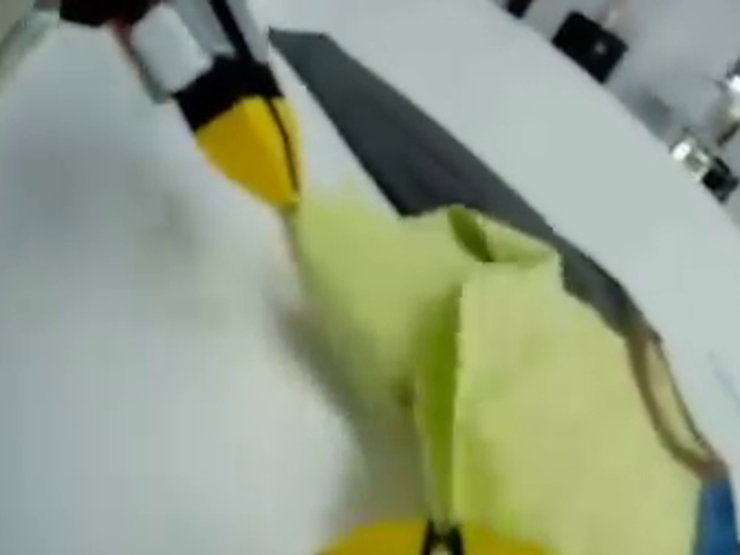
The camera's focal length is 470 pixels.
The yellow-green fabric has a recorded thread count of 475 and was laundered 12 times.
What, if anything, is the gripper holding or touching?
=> A yellow-green piece of fabric.
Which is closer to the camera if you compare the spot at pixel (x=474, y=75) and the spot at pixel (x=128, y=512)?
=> spot at pixel (x=128, y=512)
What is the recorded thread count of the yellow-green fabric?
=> The recorded thread count of the fabric is 475.
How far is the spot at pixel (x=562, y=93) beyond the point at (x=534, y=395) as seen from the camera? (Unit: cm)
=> 57.3
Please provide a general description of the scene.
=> A yellow-green piece of fabric lies partly raised and folded on a white surface, with yellow-tipped robotic grippers at the top left and bottom of the view. A long dark grey object lies behind the fabric, and a blue object is partly visible at the lower right. Several blurred dark and metallic objects appear in the background at the upper right.
